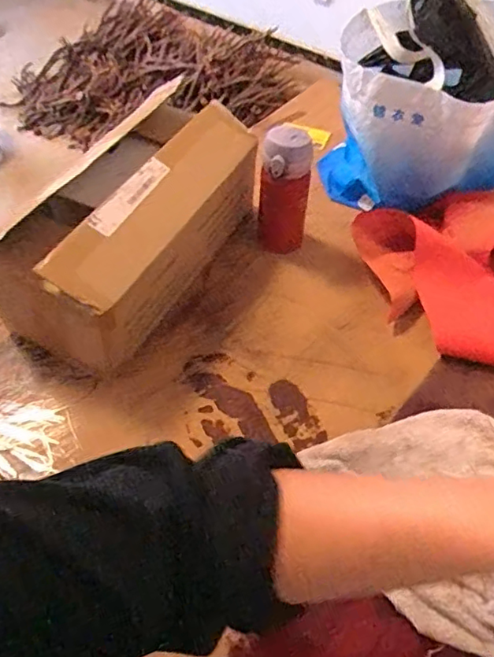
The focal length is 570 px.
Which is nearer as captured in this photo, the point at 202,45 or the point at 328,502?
the point at 328,502

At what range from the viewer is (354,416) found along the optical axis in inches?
24.89

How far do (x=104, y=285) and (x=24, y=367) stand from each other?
0.575 ft

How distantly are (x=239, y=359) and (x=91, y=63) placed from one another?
2.393m

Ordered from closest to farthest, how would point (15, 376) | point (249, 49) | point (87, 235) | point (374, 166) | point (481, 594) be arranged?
point (481, 594) < point (87, 235) < point (15, 376) < point (374, 166) < point (249, 49)

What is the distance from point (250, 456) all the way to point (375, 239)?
19.57 inches

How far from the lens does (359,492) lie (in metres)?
0.310

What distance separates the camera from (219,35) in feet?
8.333

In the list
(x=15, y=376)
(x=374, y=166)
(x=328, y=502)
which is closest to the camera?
(x=328, y=502)

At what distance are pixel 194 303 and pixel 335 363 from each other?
192 mm

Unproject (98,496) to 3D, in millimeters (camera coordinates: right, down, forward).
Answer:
(-88, 100, 344)

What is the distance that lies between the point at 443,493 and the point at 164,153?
0.539 metres

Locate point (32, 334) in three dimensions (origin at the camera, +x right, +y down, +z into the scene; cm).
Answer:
(-25.6, 0.7, 68.6)

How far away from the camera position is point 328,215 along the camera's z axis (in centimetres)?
83.6

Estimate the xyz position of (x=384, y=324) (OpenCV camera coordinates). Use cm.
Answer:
(17.4, -0.5, 70.7)

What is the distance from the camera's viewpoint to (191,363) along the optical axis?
67.2 centimetres

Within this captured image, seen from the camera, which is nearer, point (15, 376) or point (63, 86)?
point (15, 376)

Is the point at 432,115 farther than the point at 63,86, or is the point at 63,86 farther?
the point at 63,86

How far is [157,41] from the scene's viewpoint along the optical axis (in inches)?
103.70

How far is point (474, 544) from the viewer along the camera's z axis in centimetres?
27.4

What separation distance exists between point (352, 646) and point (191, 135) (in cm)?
57.7

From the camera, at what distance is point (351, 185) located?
0.853m

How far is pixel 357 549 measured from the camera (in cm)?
30.7
